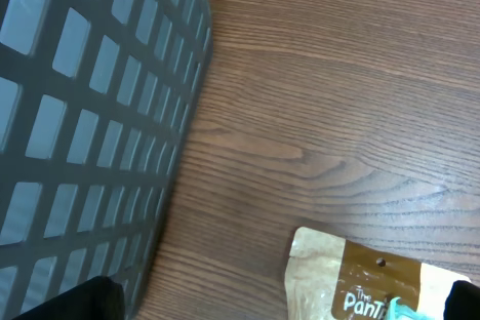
To grasp the brown snack bag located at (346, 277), the jaws have to slide right.
To be level with the brown snack bag, the gripper must still advance 5.4 inches.
